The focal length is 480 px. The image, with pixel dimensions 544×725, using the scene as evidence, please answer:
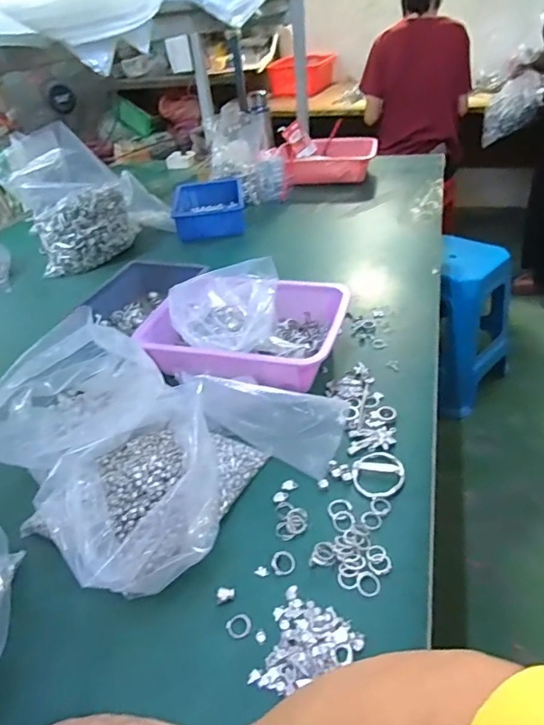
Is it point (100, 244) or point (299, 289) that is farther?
point (100, 244)

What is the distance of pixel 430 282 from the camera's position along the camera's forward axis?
935 mm

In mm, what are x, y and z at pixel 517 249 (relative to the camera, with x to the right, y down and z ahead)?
(1172, -541, 2301)

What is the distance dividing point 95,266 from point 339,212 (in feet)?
2.135

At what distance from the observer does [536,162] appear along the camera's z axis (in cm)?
198.4

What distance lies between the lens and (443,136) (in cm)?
193.4

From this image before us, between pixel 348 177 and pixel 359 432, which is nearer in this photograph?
pixel 359 432

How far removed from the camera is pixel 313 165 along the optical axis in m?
1.380

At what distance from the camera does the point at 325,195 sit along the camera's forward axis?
4.472ft

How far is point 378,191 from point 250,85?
62.65 inches

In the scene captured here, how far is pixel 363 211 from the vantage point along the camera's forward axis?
131.2cm

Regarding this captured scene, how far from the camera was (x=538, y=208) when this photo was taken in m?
2.109

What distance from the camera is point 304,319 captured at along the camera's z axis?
0.801 m

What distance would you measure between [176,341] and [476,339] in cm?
114.4

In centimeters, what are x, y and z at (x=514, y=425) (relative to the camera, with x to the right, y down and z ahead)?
(82.2, 21.4, 162.7)

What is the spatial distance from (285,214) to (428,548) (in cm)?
100.5

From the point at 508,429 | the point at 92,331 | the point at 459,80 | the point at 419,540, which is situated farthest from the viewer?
the point at 459,80

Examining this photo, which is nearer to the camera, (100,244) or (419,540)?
(419,540)

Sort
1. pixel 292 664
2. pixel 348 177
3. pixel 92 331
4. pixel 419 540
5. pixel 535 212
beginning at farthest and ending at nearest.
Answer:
pixel 535 212
pixel 348 177
pixel 92 331
pixel 419 540
pixel 292 664

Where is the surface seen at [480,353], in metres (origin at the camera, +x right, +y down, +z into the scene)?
(0.702, -0.029, 1.615)

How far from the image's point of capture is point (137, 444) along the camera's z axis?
587mm

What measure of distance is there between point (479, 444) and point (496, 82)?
171.7 centimetres

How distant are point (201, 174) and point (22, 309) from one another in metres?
0.734
